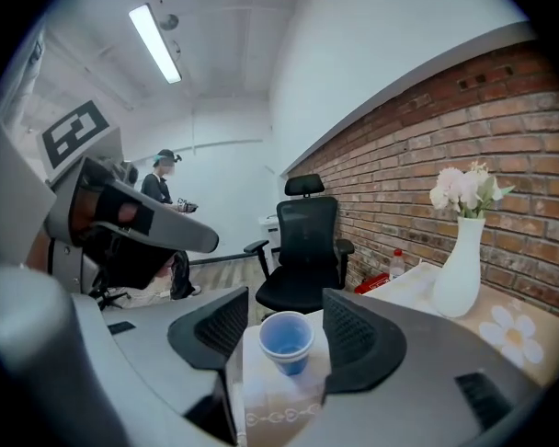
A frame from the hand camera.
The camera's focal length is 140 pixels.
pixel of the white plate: No white plate in view
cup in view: Yep
